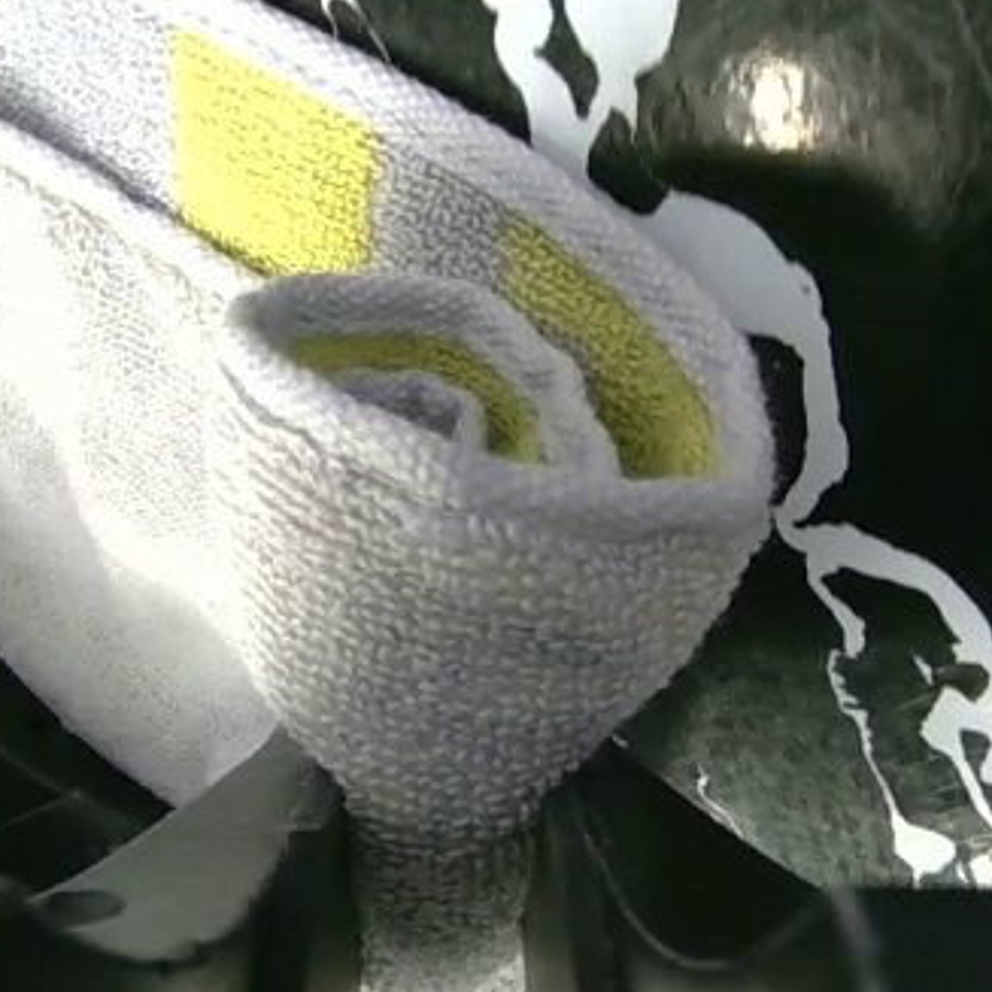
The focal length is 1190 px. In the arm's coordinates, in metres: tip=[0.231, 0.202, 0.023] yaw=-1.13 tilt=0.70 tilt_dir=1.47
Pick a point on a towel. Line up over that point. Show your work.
Towel: pixel (265, 395)
Where the gripper would land: (479, 653)
Gap right in the image ≈ 0.006 m (as if seen from straight overhead; perspective puts the point's pixel left of the landing spot)
Gap up in the image ≈ 0.052 m
Image right, in the arm's axes = (cos(yaw), sin(yaw)) = (cos(-1.13), sin(-1.13)) = (0.427, -0.904)
Image up, in the arm's axes = (-sin(yaw), cos(yaw)) = (0.904, 0.427)
Move = gap right × image right + gap up × image up = 0.006 × (0.427, -0.904) + 0.052 × (0.904, 0.427) = (0.050, 0.017) m
Target = tip + move = (0.231, 0.202) + (0.050, 0.017) = (0.281, 0.219) m
Length of the move = √(0.050² + 0.017²) = 0.053 m
Lined up before the move (within 0.02 m)? 0.053 ≥ 0.02, so no
